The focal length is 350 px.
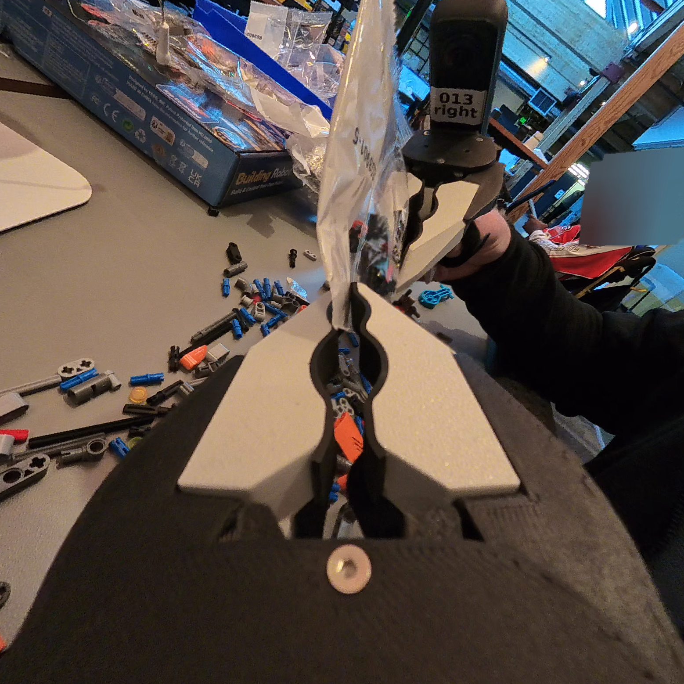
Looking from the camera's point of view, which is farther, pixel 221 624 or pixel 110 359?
pixel 110 359

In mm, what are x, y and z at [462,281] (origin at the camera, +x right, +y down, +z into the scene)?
(126, -64, 361)

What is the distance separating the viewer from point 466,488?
0.064 m

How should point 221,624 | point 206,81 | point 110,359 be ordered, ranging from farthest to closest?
point 206,81, point 110,359, point 221,624

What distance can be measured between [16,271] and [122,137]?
210 mm

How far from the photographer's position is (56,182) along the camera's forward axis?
0.823 ft

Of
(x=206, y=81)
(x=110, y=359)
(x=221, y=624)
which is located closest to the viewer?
(x=221, y=624)

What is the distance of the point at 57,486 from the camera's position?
0.152 m

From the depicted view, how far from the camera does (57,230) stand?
9.03 inches

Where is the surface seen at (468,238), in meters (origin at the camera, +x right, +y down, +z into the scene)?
(0.096, -0.079, 0.257)

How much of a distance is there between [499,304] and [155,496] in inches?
14.26

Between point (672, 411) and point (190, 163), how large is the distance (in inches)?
19.53

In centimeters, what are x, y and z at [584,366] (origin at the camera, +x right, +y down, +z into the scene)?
(27.5, 2.6, 39.3)

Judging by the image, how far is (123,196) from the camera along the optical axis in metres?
0.284

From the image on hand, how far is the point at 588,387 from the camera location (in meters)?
0.402

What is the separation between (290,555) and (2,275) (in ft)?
0.762

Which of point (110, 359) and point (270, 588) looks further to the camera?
point (110, 359)

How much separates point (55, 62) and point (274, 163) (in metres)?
0.208

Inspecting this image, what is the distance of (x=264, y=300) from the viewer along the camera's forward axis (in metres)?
0.296

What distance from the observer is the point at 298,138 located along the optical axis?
0.365 meters

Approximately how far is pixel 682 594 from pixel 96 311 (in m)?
0.396

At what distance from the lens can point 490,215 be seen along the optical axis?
0.291m
